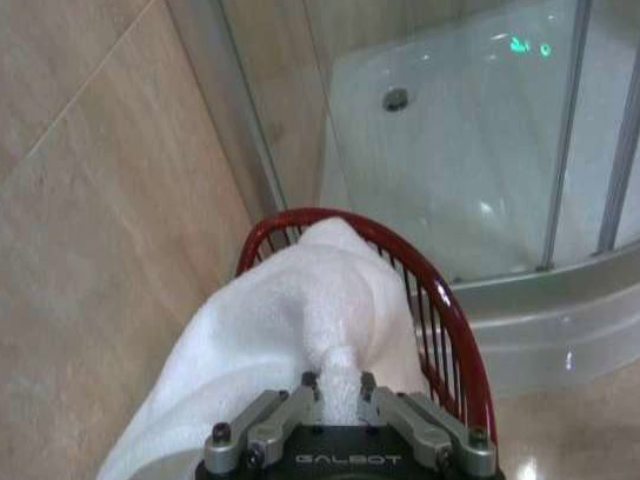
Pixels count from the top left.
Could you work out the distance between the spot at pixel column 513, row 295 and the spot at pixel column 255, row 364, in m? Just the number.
0.493

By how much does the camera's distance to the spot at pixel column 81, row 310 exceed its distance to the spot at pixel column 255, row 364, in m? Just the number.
0.034

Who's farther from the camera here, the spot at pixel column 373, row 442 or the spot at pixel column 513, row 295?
spot at pixel column 513, row 295

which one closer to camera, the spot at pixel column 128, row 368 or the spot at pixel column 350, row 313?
spot at pixel column 350, row 313

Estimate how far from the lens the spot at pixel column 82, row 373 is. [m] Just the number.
0.231

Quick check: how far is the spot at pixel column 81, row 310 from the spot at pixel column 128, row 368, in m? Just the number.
0.050

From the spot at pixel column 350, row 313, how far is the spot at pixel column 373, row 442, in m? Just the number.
0.066

